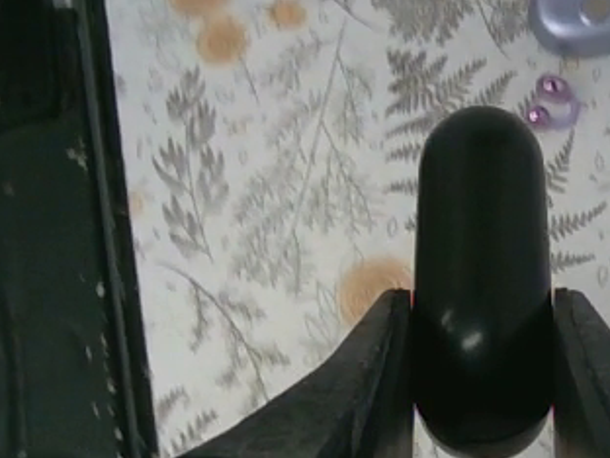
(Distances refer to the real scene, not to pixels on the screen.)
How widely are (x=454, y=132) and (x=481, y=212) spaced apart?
20 mm

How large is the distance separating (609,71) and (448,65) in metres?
0.09

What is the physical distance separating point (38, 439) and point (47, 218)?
0.365 feet

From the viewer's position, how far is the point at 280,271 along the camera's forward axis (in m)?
0.43

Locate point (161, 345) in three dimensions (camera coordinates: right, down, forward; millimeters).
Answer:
(-65, 55, 431)

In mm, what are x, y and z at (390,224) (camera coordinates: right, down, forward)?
(44, -3, 424)

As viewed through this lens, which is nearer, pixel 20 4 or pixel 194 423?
pixel 194 423

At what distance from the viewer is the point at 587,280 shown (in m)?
0.39

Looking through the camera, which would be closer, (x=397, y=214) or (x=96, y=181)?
(x=397, y=214)

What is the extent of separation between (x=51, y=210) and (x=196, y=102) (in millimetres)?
91

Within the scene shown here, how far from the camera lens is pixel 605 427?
0.269ft

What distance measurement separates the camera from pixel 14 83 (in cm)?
49.7

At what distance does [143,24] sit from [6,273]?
0.15m

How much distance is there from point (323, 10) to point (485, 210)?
0.36m

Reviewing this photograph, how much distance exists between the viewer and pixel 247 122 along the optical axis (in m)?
0.47

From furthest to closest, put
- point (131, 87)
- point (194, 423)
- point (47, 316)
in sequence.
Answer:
point (131, 87), point (47, 316), point (194, 423)

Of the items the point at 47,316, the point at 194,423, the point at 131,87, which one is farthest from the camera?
the point at 131,87

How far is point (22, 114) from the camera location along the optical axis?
48.8cm

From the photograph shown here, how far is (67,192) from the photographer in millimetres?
472

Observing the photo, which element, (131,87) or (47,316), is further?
(131,87)

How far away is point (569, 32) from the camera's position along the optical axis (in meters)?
0.41

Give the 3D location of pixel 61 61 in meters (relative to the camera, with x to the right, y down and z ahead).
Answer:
(-0.130, -0.093, 0.503)

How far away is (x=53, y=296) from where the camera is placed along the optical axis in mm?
452
